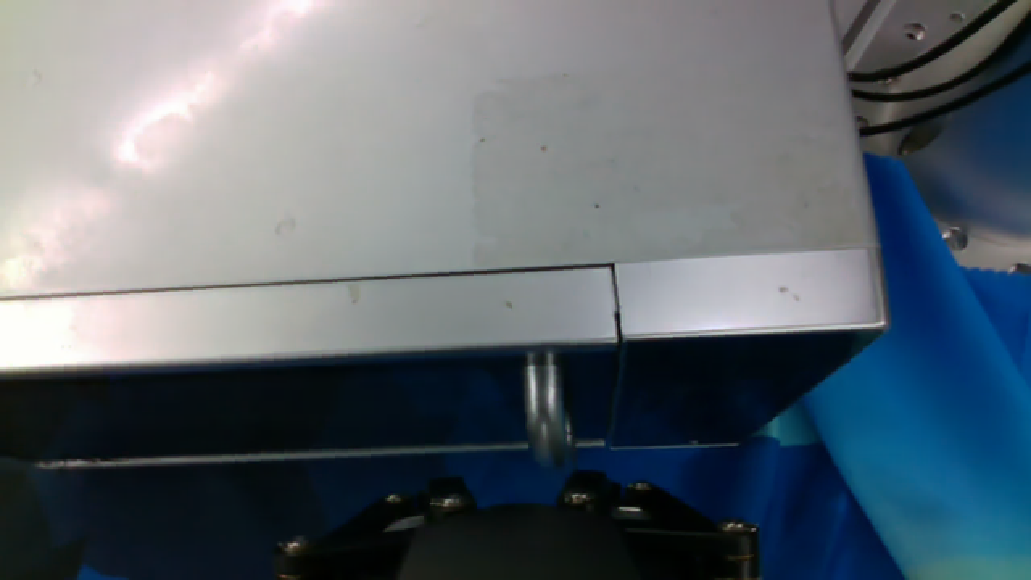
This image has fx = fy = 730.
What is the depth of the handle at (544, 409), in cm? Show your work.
Actual span ≈ 1.3 cm
Edge pixels: (526, 412), (564, 407)
Apparent span = √((564 − 526)² + (412 − 407)²) = 38 px
Depth = focal length × actual span ÷ apparent span = 730 × 1.3 ÷ 38 = 25.0 cm
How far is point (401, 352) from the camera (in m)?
0.215
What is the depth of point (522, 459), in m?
0.465
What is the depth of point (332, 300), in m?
0.220
